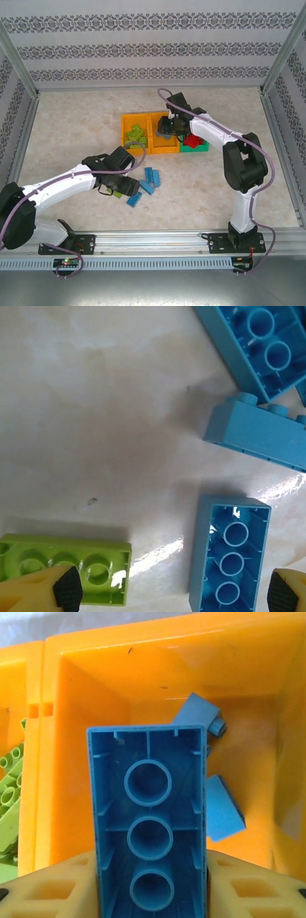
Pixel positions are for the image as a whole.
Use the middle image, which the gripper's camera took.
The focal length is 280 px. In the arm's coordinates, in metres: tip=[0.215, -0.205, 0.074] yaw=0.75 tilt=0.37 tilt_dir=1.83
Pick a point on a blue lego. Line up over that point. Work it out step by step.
Blue lego: pixel (229, 558)
Where the gripper would land: (153, 525)
Offset right in the image ≈ 0.039 m
Offset up in the image ≈ -0.016 m
Image right, in the arm's axes = (cos(yaw), sin(yaw)) = (cos(0.75), sin(0.75)) = (0.732, 0.682)
Image up, in the arm's axes = (-sin(yaw), cos(yaw)) = (-0.682, 0.732)
Move = offset right × image right + offset up × image up = 0.039 × (0.732, 0.682) + (-0.016) × (-0.682, 0.732) = (0.039, 0.015) m
New position = tip + move = (0.215, -0.205) + (0.039, 0.015) = (0.254, -0.190) m
Distance to move = √(0.039² + 0.015²) = 0.042 m
Lined up before the move (within 0.02 m)? 0.042 ≥ 0.02, so no
